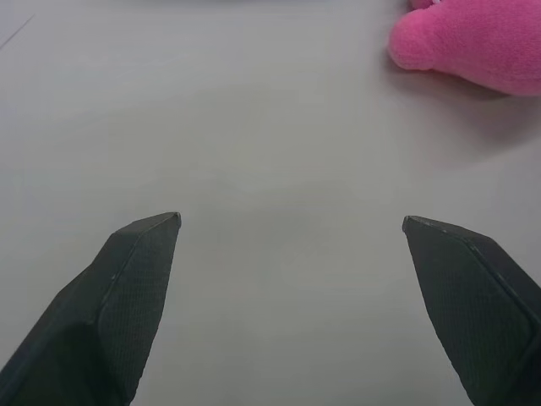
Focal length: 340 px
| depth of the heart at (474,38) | 16.0 cm |
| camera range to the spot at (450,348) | 7.6 cm |
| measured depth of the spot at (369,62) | 18.5 cm |
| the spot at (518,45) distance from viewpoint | 14.7 cm |
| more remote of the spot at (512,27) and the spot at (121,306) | the spot at (512,27) |
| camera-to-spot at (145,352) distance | 7.3 cm |
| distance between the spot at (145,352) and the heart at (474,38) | 19.1 cm |
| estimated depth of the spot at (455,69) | 17.5 cm |
